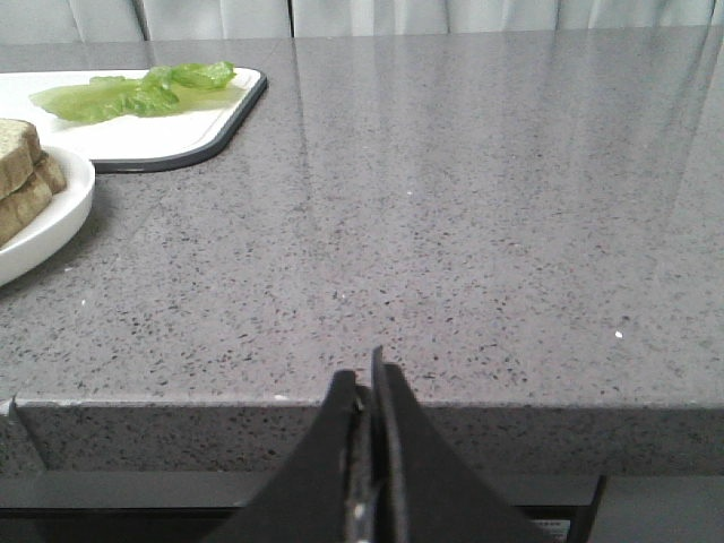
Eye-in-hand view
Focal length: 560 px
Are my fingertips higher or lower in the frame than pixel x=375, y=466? higher
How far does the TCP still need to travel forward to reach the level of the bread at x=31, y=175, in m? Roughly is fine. 0.21
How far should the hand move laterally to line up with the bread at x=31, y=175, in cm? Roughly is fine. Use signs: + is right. -19
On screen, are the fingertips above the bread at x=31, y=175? no
